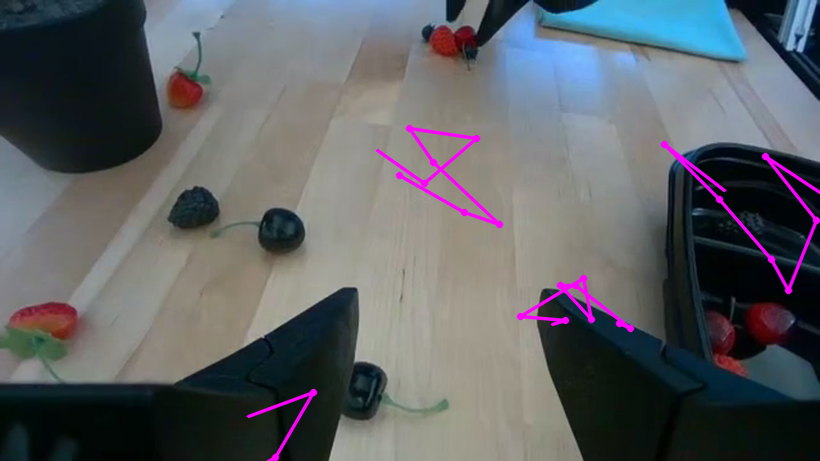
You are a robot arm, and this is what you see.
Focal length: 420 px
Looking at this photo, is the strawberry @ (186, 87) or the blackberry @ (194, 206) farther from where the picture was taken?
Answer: the strawberry
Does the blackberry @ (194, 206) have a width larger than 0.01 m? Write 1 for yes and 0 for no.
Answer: 1
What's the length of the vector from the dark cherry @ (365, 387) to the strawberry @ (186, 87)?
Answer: 0.259 m
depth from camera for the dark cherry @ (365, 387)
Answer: 0.180 m
